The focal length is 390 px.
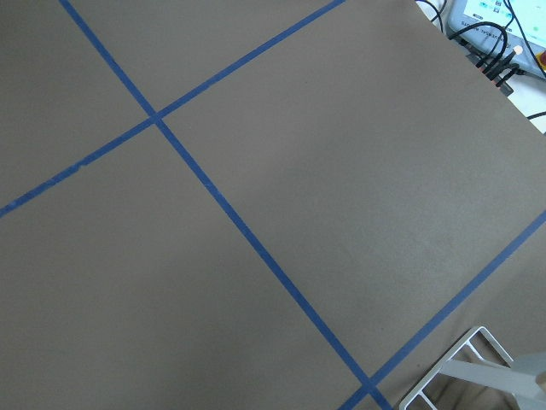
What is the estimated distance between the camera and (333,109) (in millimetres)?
511

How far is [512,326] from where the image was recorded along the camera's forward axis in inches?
17.88

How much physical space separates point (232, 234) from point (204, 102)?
172 millimetres

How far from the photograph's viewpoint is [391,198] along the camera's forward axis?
0.485 m

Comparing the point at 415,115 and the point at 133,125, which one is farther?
the point at 415,115

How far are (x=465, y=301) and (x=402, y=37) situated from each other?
36.4 centimetres

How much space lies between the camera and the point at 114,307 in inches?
16.43

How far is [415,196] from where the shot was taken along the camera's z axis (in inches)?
19.23

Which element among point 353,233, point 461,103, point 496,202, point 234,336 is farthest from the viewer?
point 461,103

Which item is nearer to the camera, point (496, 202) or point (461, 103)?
point (496, 202)

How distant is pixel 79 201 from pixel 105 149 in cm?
6.7

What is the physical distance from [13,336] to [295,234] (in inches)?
12.32

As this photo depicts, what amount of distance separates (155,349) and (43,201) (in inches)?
8.18

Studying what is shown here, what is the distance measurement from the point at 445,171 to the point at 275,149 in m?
0.218

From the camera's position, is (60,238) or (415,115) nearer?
(60,238)

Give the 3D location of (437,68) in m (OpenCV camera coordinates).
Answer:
(0.226, -0.187, 0.545)

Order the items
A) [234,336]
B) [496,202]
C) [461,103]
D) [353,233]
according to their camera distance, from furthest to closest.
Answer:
[461,103]
[496,202]
[353,233]
[234,336]

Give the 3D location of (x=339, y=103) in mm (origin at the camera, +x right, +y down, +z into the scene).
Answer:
(86, -130, 514)

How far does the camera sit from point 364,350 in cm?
43.1

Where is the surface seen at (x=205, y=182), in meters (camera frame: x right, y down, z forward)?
(-0.081, -0.025, 0.466)

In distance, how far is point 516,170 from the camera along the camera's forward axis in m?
0.513

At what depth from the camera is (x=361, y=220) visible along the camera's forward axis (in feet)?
1.550

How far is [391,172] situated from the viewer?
0.495 metres
